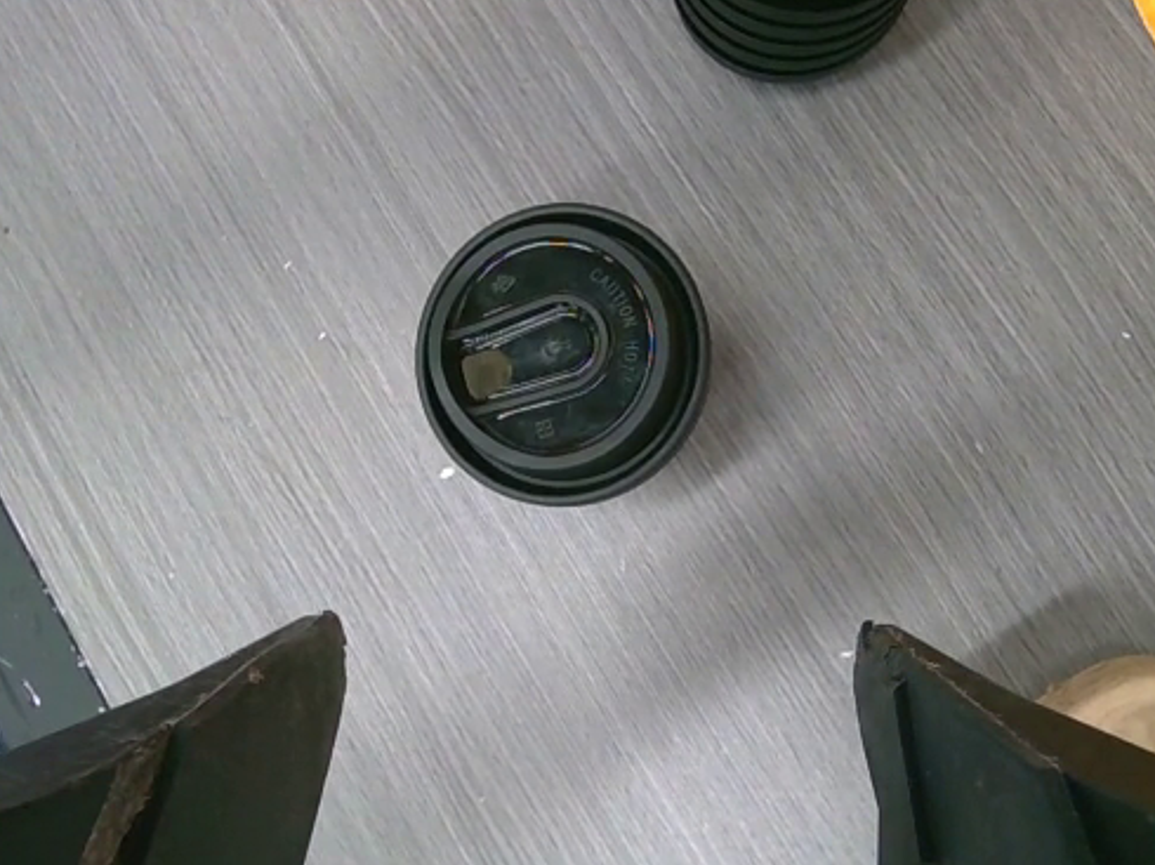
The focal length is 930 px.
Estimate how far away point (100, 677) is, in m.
0.411
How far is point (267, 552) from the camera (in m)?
0.394
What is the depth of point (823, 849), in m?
0.353
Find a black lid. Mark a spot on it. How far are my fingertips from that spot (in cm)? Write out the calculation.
Where the fingertips would meet: pixel (592, 645), depth ≈ 14.9 cm
Black lid: pixel (562, 335), depth ≈ 26.3 cm
Ahead = object depth − fingertip depth = 26.3 − 14.9 = 11.4 cm
Right of the fingertips ≈ -1.1 cm
Down from the fingertips ≈ -7.4 cm
Distance = √(ahead² + right² + down²) = √(11.4² + (-1.1)² + (-7.4)²) = 13.6 cm
